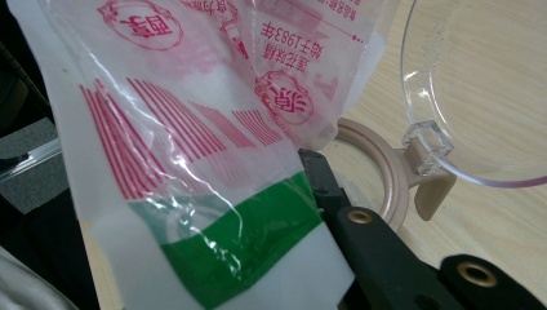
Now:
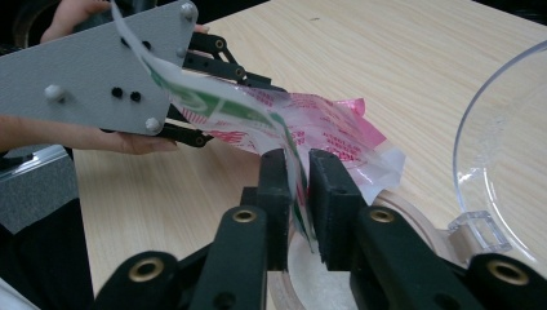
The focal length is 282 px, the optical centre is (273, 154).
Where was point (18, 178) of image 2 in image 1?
[16, 178]
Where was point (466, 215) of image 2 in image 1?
[414, 125]
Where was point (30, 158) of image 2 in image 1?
[25, 157]
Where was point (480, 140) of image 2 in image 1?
[423, 52]
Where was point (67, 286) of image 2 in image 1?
[69, 261]
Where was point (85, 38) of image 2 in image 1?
out of view
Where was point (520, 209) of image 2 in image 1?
[490, 144]
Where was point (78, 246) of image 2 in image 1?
[75, 224]
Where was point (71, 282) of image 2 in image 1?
[72, 257]
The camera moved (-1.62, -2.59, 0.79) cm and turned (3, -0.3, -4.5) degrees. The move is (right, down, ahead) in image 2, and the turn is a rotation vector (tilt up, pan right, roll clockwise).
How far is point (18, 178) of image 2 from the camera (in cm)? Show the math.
In image 1: (16, 178)
Lens distortion: small
With the camera's turn undone = (16, 178) rotated by (-3, 0.3, 4.5) degrees = (16, 173)
Shift in y = 173 - 178 = -5 px, too small to triangulate
Estimated depth ≈ 121.7 cm
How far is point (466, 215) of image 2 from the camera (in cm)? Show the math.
In image 1: (414, 125)
Lens distortion: small
With the camera's turn undone = (414, 125) rotated by (-3, 0.3, 4.5) degrees = (417, 151)
Shift in y = 151 - 215 = -64 px
Pixels from centre = 151 - 154 = -3 px
Depth = (focal length * move down - pixels from centre * move ahead) / shift = (282 * (-2.59) - (-3) * 0.79) / (-64) = (-730.38 - (-2.37)) / (-64) = -728.01 / (-64) = 11.4 cm
